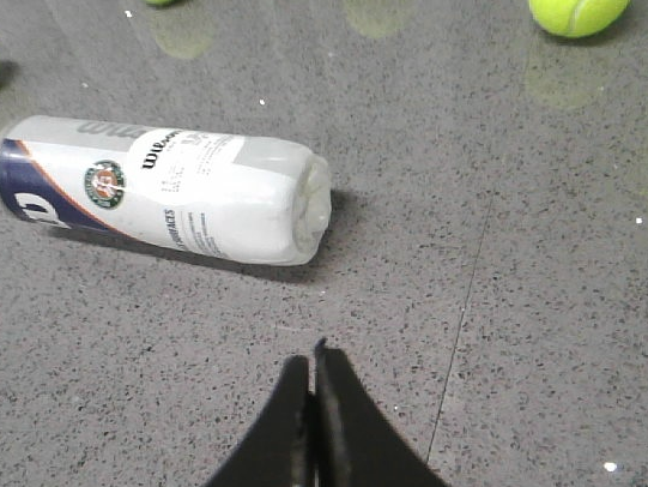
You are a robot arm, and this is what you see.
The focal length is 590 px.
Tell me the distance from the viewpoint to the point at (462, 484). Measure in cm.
Approximately 25.9 cm.
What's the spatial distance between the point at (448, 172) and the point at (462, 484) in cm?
Approximately 19.4 cm.
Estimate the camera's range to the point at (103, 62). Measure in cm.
Approximately 57.1 cm.
